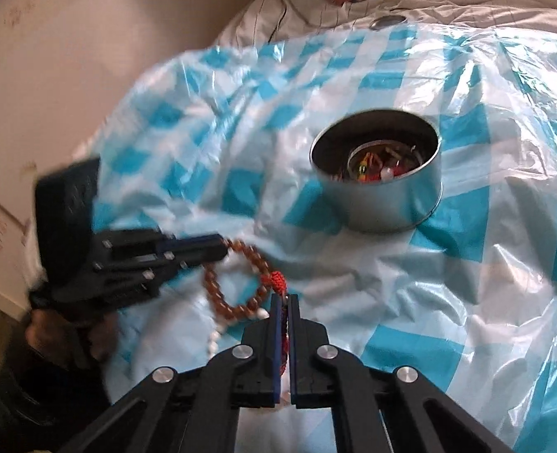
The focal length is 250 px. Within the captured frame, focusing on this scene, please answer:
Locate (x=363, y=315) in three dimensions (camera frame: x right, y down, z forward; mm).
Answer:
(53, 54, 144)

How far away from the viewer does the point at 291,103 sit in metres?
0.318

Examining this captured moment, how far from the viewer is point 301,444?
100 millimetres

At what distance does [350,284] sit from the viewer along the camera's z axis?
0.509ft

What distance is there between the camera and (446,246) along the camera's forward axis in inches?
5.34

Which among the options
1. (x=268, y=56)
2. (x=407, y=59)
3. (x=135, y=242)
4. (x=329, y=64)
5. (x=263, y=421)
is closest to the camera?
(x=263, y=421)

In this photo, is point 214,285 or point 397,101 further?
point 397,101

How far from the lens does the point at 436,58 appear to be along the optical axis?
26.4cm

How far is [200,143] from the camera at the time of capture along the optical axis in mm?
433

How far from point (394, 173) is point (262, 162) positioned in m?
0.151

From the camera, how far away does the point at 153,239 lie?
0.687ft

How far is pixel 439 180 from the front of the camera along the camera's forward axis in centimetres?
15.1

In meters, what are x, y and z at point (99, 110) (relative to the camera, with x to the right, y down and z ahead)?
(-0.571, -0.376, 0.596)

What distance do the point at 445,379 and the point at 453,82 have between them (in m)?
0.310

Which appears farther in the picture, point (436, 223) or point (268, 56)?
point (268, 56)

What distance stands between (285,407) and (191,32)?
111.1 centimetres

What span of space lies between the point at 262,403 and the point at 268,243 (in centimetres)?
16.5

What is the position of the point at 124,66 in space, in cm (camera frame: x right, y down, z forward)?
(-51.6, -54.4, 60.7)

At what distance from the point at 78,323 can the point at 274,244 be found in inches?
7.00

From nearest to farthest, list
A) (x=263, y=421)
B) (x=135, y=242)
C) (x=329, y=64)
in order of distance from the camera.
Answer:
(x=263, y=421)
(x=135, y=242)
(x=329, y=64)

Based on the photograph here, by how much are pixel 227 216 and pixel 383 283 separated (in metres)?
0.197

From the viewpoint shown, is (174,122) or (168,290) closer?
(168,290)

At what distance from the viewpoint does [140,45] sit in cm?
61.8
